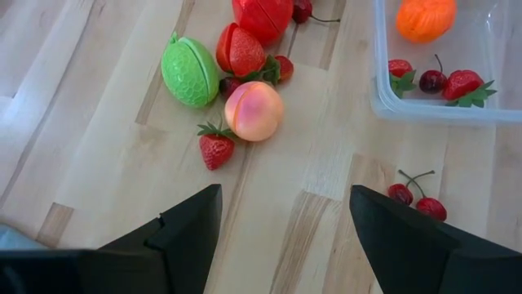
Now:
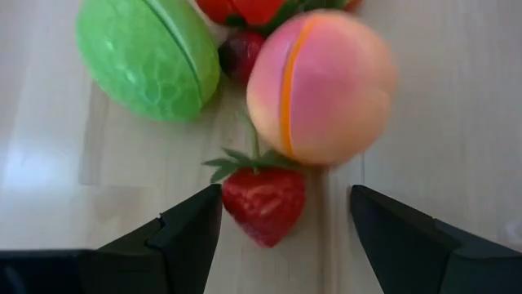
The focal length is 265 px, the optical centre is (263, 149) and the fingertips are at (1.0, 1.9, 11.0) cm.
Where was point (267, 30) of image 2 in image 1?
[243, 80]
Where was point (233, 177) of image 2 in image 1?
[207, 134]
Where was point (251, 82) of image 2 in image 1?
[228, 100]
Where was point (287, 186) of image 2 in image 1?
[228, 143]
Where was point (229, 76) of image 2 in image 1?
[222, 94]
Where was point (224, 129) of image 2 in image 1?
[212, 115]
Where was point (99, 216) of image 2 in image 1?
[141, 139]
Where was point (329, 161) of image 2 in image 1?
[250, 140]
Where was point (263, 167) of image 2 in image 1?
[220, 135]
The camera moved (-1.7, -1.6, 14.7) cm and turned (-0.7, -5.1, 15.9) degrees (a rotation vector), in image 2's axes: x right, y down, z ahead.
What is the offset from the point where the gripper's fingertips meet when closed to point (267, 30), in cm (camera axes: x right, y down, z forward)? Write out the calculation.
In image 1: (243, 80)
Lens distortion: small
With the camera's turn undone = (243, 80) rotated by (0.7, 5.1, -15.9) degrees = (248, 82)
Shift in y = 82 − 30 = 52 px
Pixels from centre = 82 − 149 = -67 px
Depth = (focal length × move down − pixels from centre × move ahead) / shift = (265 × (-1.6) − (-67) × 14.7) / 52 = (-424 − (-984.9)) / 52 = 560.9 / 52 = 10.8 cm
Right of the camera = (x − centre x) × depth / focal length = (267 − 263) × 10.8 / 265 = 0.2 cm
Down from the camera = (y − centre y) × depth / focal length = (30 − 149) × 10.8 / 265 = -4.8 cm
Offset = (right, down, depth) − fingertips = (0.2, -4.8, 10.8) − (1.0, 1.9, 11.0) = (-0.8, -6.7, -0.2) cm
If I closed now, would that point be between the fingertips? no
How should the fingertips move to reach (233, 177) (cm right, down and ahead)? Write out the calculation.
In image 1: (207, 134)
Lens distortion: small
With the camera's turn undone = (207, 134) rotated by (0.7, 5.1, -15.9) degrees = (229, 144)
Shift in y = 144 − 177 = -33 px
Pixels from centre = 144 − 149 = -5 px
Depth = (focal length × move down − pixels from centre × move ahead) / shift = (265 × (-1.6) − (-5) × 14.7) / (-33) = (-424 − (-73.5)) / (-33) = -350.5 / (-33) = 10.6 cm
Right of the camera = (x − centre x) × depth / focal length = (233 − 263) × 10.6 / 265 = -1.2 cm
Down from the camera = (y − centre y) × depth / focal length = (177 − 149) × 10.6 / 265 = 1.1 cm
Offset = (right, down, depth) − fingertips = (-1.2, 1.1, 10.6) − (1.0, 1.9, 11.0) = (-2.2, -0.8, -0.4) cm
If I closed now, would that point be between the fingertips? maybe
